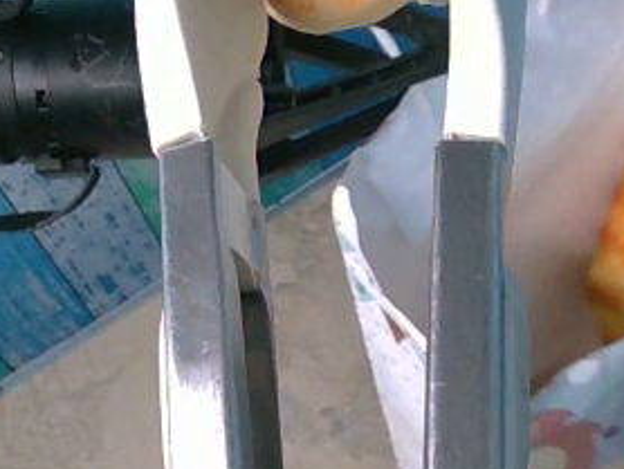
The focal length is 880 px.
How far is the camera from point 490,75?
0.312ft

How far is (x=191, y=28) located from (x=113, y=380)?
0.569 m

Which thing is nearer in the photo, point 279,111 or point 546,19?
point 279,111

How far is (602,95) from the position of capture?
0.405 m

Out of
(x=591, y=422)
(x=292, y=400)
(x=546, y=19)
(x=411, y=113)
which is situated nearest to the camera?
(x=591, y=422)

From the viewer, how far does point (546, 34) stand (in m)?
0.372

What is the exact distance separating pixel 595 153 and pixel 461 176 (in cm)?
35.6

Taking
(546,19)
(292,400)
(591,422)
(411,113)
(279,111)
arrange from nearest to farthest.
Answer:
(591,422) → (279,111) → (411,113) → (546,19) → (292,400)

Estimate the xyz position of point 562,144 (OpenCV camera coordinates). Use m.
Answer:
(0.116, -0.041, 0.405)

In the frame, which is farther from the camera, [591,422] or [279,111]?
[279,111]

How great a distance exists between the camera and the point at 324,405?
0.574 meters

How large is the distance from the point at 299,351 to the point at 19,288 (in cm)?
24.9

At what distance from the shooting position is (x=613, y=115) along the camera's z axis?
1.370 ft

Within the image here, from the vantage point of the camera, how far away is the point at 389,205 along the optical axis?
1.097ft

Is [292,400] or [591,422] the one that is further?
[292,400]

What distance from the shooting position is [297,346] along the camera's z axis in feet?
2.021

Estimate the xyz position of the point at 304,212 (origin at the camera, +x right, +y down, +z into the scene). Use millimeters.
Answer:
(-6, -17, 712)

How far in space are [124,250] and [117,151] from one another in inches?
17.79

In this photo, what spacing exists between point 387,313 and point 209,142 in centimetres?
20.1

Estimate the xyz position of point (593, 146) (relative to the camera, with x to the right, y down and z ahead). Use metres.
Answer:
(0.136, -0.042, 0.421)

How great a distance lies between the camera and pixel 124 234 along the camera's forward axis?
0.735 meters

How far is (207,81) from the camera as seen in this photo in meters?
0.106

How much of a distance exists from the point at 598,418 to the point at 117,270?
0.559 meters
